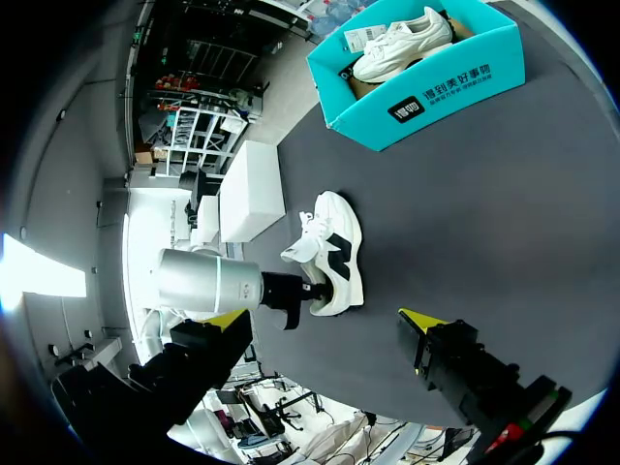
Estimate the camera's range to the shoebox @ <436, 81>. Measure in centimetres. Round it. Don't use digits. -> twenty-one centimetres
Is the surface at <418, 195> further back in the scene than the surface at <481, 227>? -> yes
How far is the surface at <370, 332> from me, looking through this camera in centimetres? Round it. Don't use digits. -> forty-four centimetres
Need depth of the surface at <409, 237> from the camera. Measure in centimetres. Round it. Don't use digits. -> thirty-eight centimetres
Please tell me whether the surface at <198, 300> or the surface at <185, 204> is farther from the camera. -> the surface at <185, 204>
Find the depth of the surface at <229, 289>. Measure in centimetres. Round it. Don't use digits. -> twenty-nine centimetres
